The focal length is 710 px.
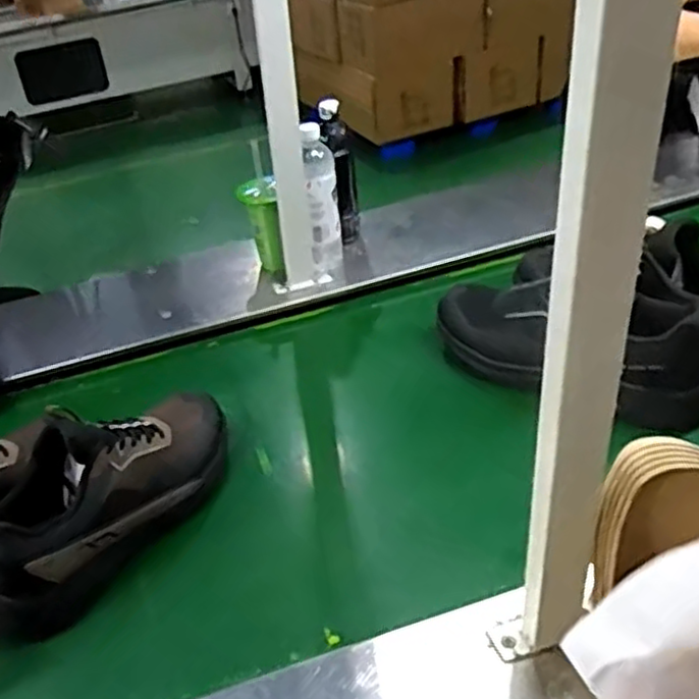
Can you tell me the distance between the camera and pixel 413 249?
45.43 inches

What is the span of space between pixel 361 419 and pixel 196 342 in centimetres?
28.9

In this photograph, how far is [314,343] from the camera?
1.007 metres

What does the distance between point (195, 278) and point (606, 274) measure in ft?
3.037

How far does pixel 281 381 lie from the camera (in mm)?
938

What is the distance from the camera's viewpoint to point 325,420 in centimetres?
89.0

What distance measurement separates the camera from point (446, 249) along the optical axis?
3.723ft

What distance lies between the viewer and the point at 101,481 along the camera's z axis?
66.1 cm

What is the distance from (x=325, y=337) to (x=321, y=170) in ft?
0.787

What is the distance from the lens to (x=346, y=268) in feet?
3.695

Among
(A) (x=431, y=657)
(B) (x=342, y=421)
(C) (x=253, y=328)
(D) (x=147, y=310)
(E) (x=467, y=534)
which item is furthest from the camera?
(D) (x=147, y=310)

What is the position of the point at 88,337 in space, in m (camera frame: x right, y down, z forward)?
(-0.475, -0.022, 1.247)

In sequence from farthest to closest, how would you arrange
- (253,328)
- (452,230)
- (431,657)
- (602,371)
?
(452,230) > (253,328) > (431,657) > (602,371)

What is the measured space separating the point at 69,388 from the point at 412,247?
0.569 meters

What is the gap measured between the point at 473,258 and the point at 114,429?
581 millimetres

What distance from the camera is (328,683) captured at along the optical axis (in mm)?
560

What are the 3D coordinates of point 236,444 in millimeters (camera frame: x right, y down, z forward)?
(-133, 111, 817)

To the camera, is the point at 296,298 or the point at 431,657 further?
the point at 296,298

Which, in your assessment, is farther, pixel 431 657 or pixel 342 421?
pixel 342 421

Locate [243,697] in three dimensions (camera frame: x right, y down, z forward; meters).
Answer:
(-0.086, 0.278, 0.556)

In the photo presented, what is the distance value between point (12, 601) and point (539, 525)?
1.488ft

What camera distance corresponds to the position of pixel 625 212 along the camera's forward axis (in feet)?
1.260

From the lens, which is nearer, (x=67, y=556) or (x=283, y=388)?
(x=67, y=556)
